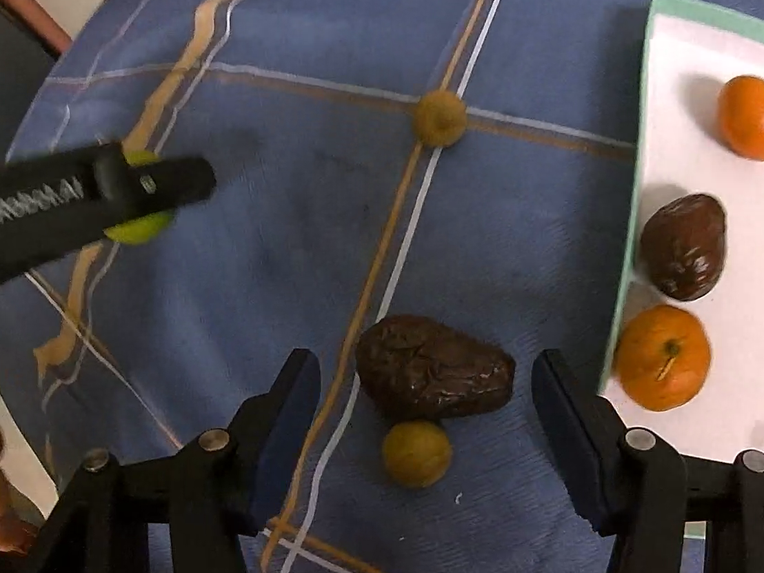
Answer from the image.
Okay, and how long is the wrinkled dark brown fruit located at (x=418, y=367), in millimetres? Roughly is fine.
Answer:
55
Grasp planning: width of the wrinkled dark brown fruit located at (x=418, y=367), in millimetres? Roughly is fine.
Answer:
34
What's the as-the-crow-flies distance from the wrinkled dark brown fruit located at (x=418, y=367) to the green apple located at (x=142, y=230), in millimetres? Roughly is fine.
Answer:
115
